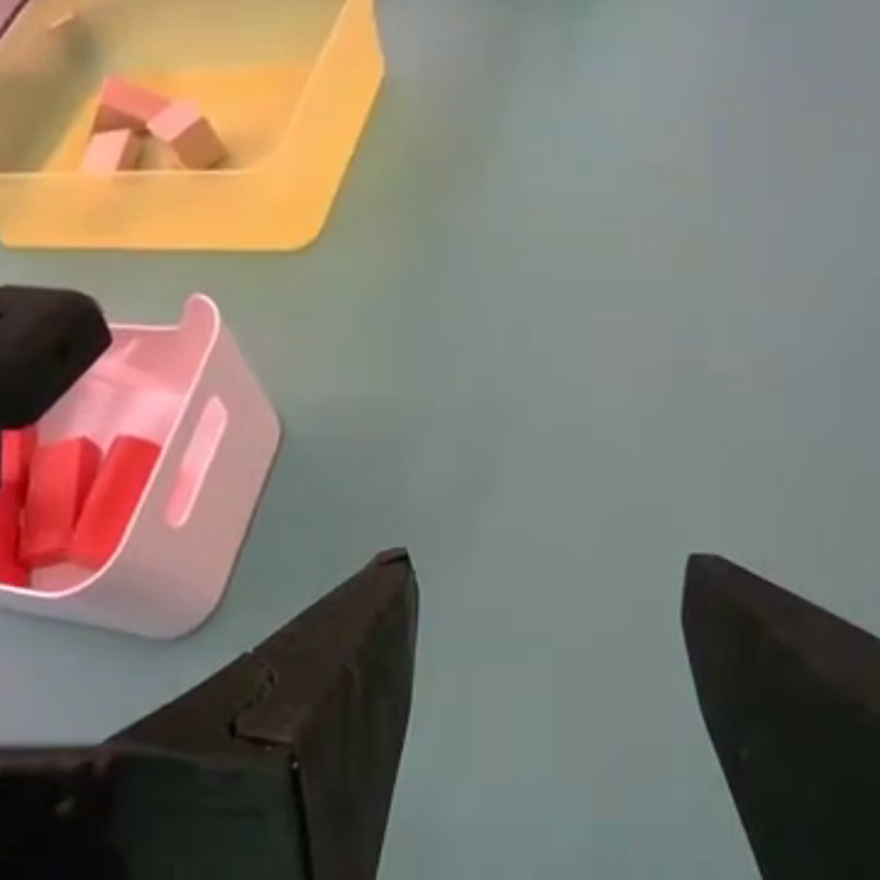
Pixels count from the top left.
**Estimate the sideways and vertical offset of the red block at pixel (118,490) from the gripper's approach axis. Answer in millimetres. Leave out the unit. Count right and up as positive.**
[-180, -89]

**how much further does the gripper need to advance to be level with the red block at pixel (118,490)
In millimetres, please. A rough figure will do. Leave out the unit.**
241

